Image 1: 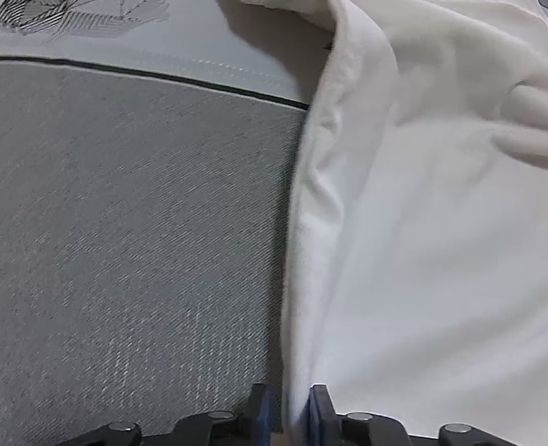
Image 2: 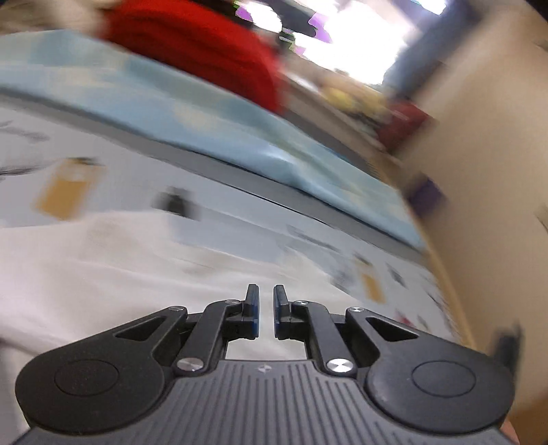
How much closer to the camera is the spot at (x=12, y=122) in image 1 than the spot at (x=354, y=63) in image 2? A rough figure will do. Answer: 1479 mm
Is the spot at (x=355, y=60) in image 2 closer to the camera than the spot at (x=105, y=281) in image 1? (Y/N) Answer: N
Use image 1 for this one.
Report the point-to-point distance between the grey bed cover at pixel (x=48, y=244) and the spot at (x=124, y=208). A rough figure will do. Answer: 45 mm
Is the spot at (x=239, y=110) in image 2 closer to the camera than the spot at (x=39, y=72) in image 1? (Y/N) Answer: N
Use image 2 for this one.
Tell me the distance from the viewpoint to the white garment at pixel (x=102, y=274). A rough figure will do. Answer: 242 mm
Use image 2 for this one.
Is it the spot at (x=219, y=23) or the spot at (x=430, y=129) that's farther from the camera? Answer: the spot at (x=430, y=129)
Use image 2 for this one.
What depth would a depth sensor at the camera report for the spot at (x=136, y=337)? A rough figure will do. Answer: 75 mm
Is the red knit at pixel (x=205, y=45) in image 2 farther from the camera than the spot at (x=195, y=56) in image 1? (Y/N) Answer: Y
